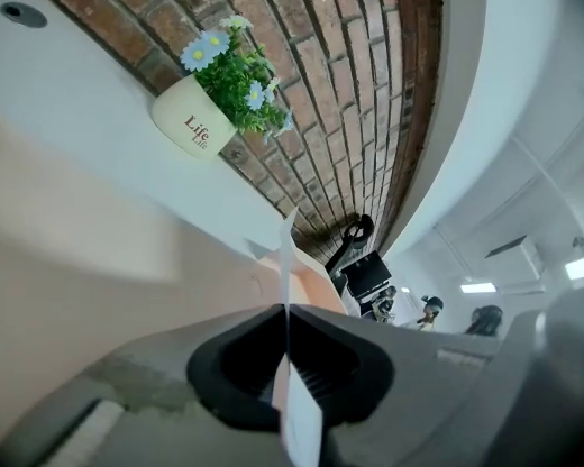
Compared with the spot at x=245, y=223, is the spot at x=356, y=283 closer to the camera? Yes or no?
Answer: No.
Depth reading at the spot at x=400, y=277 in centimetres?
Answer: 381.1 cm.
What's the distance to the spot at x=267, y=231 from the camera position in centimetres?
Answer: 36.6 cm.
